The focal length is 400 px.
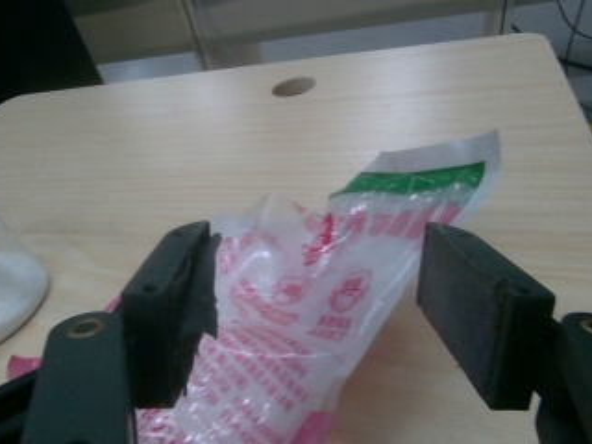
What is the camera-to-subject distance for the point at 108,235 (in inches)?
12.01

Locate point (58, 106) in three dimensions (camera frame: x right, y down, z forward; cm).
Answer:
(-34.8, -16.9, 57.1)

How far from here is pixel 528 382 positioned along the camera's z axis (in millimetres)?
72

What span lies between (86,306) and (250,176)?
0.154 metres

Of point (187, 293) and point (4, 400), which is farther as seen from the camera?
point (187, 293)

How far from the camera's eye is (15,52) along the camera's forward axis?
112.8 centimetres

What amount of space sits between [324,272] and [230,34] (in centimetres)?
182.4

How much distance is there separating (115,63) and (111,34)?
16.0 centimetres

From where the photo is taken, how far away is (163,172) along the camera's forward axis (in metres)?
0.361

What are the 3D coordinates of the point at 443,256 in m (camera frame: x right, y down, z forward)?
(0.033, 0.008, 0.091)

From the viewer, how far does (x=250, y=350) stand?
137mm

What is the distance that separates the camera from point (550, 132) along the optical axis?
11.58 inches

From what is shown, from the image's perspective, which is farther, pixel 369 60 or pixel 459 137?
pixel 369 60

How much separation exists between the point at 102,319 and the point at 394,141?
293 millimetres

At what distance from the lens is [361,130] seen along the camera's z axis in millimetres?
349

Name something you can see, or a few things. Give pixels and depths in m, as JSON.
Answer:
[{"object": "crumpled bag", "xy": [322, 306], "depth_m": 0.162}]

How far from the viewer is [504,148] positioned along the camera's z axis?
292 mm

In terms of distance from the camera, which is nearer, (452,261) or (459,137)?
(452,261)
